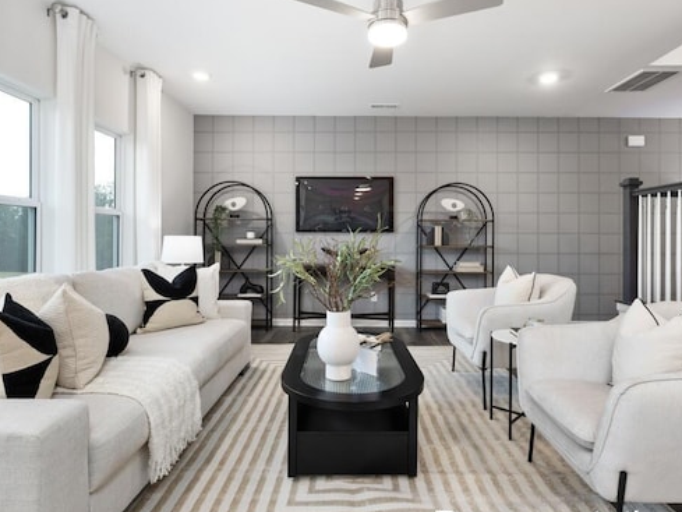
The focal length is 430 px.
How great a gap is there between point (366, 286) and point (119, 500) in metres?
1.28

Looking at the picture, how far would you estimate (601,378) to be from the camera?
197 centimetres

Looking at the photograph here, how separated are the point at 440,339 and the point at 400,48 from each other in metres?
2.90

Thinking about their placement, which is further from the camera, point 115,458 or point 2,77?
point 2,77

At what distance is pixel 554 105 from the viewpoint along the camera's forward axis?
15.4 feet

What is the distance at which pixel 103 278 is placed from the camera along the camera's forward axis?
8.68 ft

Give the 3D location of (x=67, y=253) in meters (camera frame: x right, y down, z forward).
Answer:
(-1.84, -0.02, 2.97)

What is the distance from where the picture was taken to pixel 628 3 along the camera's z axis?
2.63 meters

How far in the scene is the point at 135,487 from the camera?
1.73 meters

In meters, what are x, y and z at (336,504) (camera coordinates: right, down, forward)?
(-0.01, 1.00, 1.77)

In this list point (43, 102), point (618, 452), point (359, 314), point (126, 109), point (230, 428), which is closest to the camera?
point (618, 452)

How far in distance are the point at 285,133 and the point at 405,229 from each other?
1887 mm

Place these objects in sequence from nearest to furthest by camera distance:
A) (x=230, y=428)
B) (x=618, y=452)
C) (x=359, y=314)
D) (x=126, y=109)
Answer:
1. (x=618, y=452)
2. (x=230, y=428)
3. (x=126, y=109)
4. (x=359, y=314)

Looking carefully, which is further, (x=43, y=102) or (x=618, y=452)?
(x=43, y=102)

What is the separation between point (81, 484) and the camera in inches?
52.6

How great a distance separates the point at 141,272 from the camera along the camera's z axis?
3058 mm

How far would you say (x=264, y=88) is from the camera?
14.1 feet

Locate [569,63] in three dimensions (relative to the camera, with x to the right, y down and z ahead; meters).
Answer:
(1.94, -1.63, 3.56)

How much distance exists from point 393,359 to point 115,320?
4.88 feet

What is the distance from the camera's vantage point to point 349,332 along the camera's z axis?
2079 mm

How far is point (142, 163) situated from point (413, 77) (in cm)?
261

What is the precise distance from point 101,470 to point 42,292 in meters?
1.05

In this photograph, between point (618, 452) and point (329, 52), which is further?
point (329, 52)
